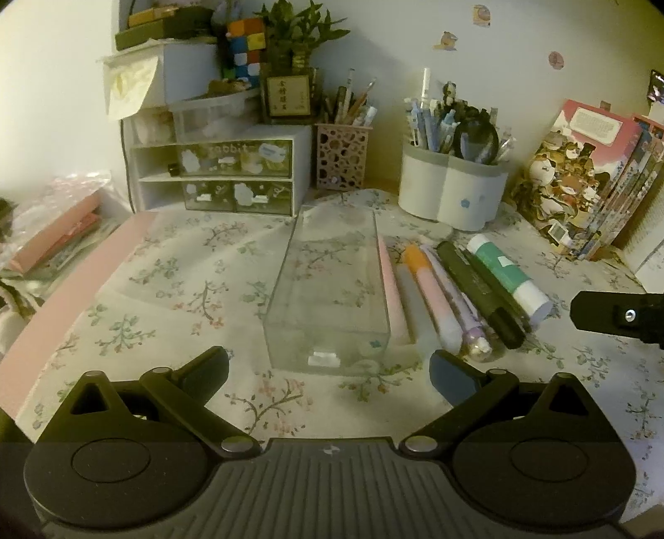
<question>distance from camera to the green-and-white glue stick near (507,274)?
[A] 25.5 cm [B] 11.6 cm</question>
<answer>[A]</answer>
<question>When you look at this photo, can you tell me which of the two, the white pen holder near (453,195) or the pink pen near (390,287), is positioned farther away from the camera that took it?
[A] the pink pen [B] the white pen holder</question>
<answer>[B]</answer>
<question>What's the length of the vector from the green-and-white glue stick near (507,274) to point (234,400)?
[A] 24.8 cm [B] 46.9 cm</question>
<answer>[A]</answer>
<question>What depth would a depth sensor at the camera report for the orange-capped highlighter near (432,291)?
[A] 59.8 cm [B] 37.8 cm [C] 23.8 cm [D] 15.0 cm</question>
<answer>[C]</answer>
